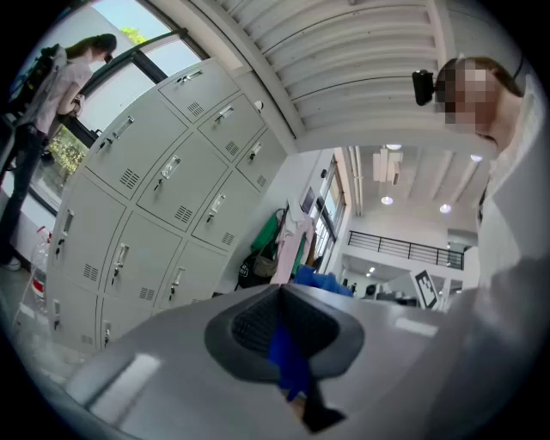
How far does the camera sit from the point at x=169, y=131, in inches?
About 16.3 inches.
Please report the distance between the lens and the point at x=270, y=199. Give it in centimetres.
About 159.8 centimetres.
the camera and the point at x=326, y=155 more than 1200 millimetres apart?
Yep.
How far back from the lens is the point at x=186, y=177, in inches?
Roughly 20.6 inches.
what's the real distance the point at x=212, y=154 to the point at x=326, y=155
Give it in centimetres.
Best guess: 294.3 centimetres.
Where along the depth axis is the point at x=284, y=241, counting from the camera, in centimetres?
The depth is 139.3 centimetres.
